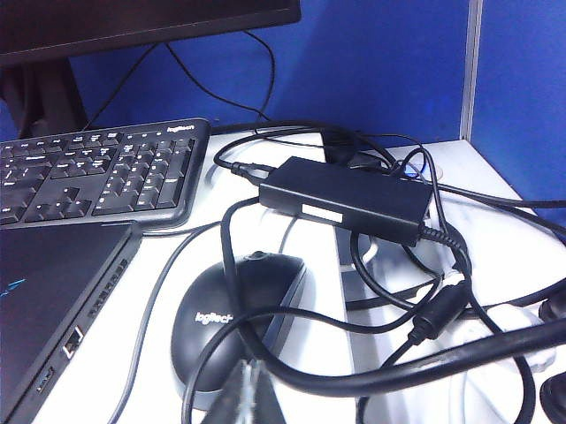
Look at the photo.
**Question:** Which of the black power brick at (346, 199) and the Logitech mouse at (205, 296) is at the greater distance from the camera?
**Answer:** The black power brick.

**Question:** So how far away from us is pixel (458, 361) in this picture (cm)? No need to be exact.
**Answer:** Around 11 cm.

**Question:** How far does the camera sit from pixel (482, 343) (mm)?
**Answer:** Around 110 mm.

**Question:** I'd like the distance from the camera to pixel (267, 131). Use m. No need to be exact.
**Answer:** Around 0.53 m.

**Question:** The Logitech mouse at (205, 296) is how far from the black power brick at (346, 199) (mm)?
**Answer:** Around 143 mm.

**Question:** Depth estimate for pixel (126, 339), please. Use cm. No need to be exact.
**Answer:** Around 24 cm.

